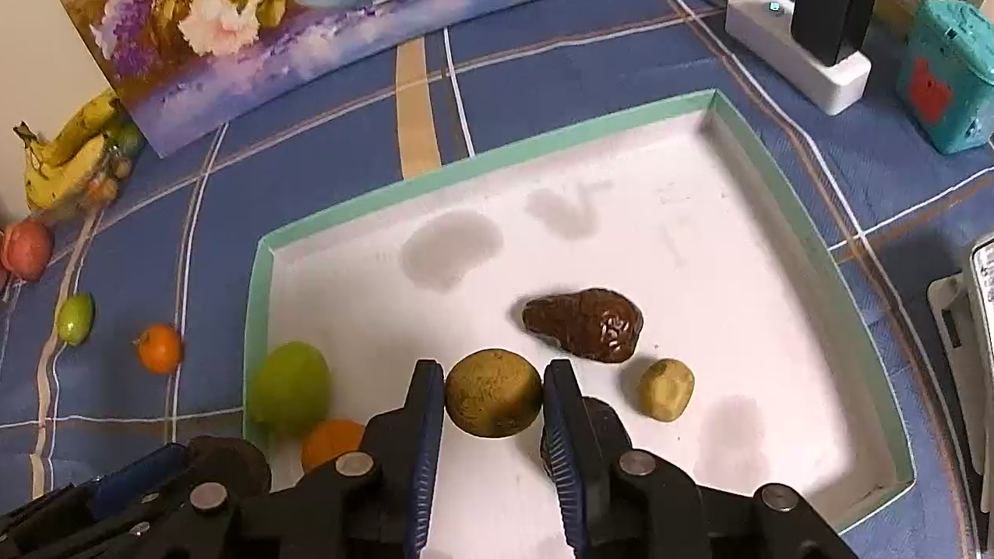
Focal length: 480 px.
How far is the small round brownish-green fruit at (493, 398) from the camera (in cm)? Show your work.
Actual span ≈ 2.4 cm
Endpoints: (493, 348), (493, 438)
Span in pixels = 438 − 348 = 90 px
Distance from the camera = focal length × actual span ÷ span in pixels = 480 × 2.4 ÷ 90 = 12.8 cm
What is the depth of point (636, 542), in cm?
6.5
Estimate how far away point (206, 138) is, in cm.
41.7
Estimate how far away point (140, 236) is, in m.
0.36
